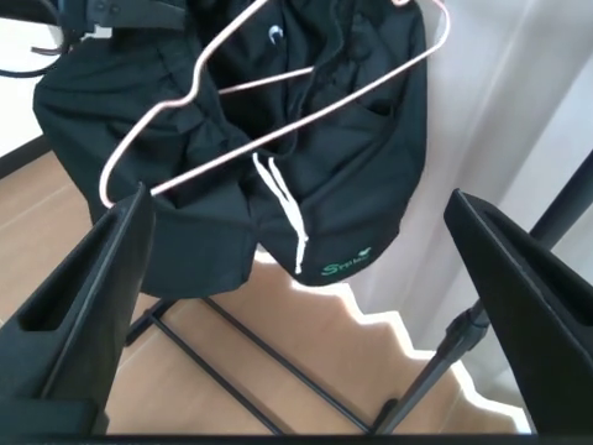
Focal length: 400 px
Any idea how far the point at (109, 84) is from the point at (504, 305)? (Unit: m) Format: JSON
Answer: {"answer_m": 0.446}
Which one is more distant from the lens: the point at (24, 270) or the point at (109, 84)? Format: JSON
Answer: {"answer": "point at (24, 270)"}
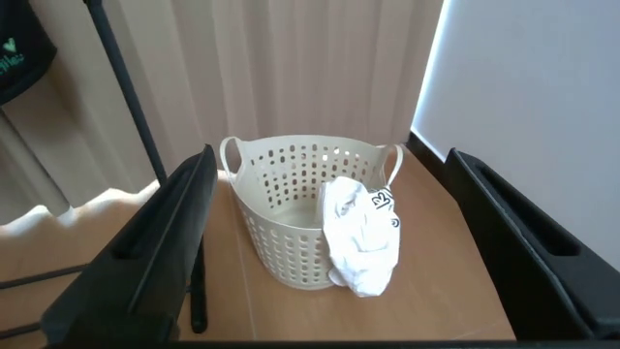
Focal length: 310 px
Any idea how far the point at (613, 187) is from the point at (418, 54)? (Unit: m) Format: JSON
Answer: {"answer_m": 0.739}
Which one is more distant from the lens: the point at (350, 55) or the point at (331, 187)? Format: JSON
Answer: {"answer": "point at (350, 55)"}
